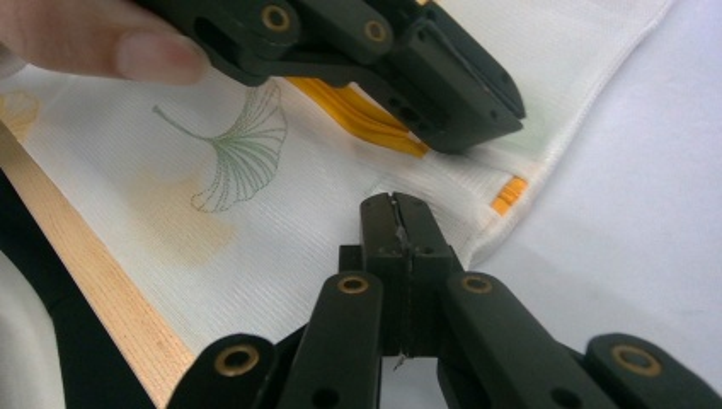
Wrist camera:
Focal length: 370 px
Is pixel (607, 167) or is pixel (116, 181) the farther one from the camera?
pixel (116, 181)
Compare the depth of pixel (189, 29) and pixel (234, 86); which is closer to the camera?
pixel (189, 29)
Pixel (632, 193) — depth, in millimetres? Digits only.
101
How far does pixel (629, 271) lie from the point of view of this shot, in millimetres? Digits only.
94
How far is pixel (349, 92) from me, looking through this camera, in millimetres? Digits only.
133
